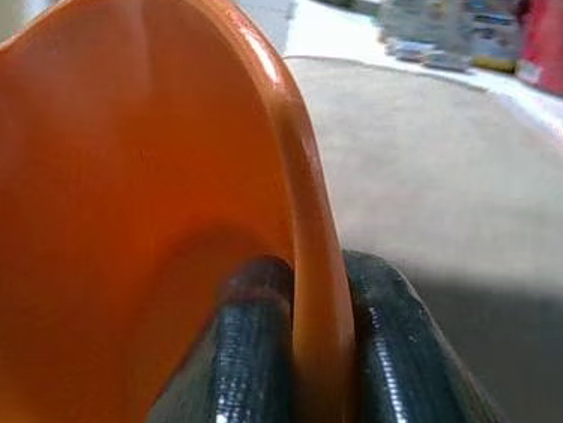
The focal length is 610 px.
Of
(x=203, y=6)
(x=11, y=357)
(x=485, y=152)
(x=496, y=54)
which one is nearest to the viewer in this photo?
(x=203, y=6)

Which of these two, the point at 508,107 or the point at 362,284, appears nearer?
the point at 362,284

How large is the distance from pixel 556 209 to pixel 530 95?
0.262 meters

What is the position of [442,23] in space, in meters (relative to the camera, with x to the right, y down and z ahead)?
(0.152, -0.179, 0.595)

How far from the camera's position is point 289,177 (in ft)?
0.243

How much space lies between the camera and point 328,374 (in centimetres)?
6.4

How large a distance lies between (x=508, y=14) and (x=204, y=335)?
58.4 cm

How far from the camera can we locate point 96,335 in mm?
180

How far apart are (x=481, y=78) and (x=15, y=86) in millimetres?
469

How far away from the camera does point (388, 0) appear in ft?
1.982

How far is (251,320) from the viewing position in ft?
0.222

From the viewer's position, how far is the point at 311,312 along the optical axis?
67mm

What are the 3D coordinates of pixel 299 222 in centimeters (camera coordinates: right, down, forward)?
(0.2, 0.1, 7.2)

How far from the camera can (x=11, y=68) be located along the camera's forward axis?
0.166 m

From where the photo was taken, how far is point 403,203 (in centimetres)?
27.5

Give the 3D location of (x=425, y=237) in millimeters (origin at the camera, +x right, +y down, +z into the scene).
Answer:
(57, 11, 249)

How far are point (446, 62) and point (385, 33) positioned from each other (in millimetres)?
82

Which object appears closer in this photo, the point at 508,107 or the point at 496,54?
the point at 508,107

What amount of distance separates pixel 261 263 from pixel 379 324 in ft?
0.069

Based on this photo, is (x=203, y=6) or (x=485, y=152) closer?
(x=203, y=6)

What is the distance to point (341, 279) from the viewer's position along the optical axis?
2.73 inches

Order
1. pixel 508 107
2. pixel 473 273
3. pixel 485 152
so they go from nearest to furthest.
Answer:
pixel 473 273, pixel 485 152, pixel 508 107

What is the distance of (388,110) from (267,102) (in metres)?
0.332
